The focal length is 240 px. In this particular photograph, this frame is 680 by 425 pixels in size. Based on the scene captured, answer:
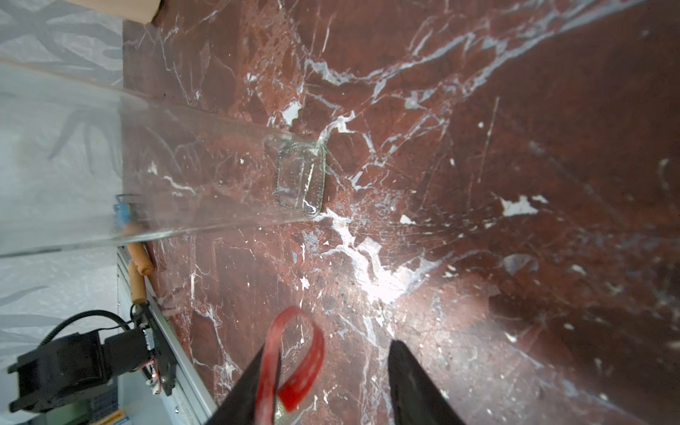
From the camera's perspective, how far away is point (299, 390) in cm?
7.0

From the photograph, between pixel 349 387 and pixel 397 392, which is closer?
pixel 397 392

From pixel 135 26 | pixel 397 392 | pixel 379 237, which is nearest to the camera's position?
pixel 397 392

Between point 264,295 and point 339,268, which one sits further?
point 264,295

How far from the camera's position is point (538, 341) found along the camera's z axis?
10.2 centimetres

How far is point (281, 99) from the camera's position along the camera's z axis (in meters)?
0.195

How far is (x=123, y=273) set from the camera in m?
0.610

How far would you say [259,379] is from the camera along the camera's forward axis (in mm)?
72

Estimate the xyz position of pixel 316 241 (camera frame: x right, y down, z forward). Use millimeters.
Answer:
(-11, 19, 180)

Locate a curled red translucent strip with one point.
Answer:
(317, 349)

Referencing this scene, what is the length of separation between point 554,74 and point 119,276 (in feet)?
2.871

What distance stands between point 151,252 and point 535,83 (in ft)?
1.815

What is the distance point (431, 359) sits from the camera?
13.1 centimetres

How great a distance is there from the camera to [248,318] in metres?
0.244

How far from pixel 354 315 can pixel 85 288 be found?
2.623ft

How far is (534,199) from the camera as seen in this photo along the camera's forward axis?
0.328 ft

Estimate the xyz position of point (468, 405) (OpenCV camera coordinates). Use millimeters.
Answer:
(69, 90, 120)
